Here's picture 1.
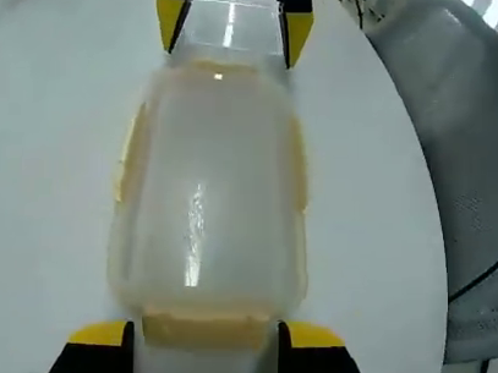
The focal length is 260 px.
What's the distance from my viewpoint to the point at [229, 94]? That's 20.0cm.
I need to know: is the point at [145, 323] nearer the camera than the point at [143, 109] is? yes
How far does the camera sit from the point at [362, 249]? Approximately 16.4cm.
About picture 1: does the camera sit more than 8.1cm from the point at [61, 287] yes
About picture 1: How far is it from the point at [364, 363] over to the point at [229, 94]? Roughly 22.3cm in a straight line.
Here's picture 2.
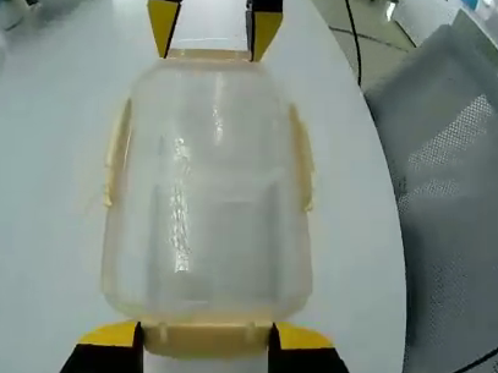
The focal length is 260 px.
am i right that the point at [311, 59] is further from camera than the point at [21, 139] yes
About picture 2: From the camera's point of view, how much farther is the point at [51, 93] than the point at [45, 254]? 8.5cm.
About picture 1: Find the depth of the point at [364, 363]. I'd say 12.9cm.
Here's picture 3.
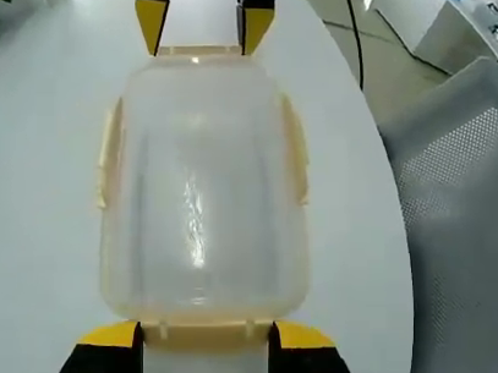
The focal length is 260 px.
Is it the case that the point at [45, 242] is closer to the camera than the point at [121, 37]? yes
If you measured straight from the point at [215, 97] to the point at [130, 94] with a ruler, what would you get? Just about 8.7cm.
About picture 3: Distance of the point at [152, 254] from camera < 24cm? yes
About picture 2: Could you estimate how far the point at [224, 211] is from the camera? Depth: 18.1cm.
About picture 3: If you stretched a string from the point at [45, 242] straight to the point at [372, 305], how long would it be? It comes to 29.6cm.
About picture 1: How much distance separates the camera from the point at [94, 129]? Around 16.5cm.
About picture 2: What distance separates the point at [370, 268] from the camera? It's roughly 22.6cm from the lens.
